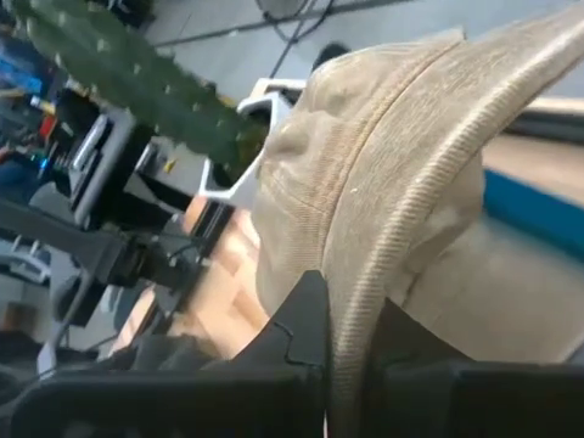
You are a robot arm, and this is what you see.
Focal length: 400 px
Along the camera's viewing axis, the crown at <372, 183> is 9.1 centimetres out.
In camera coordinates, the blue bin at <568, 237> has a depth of 25.9 centimetres.
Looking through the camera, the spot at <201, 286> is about 66.0 centimetres away.
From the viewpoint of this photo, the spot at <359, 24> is 231.4 centimetres away.
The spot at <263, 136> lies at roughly 43.3 centimetres from the camera.
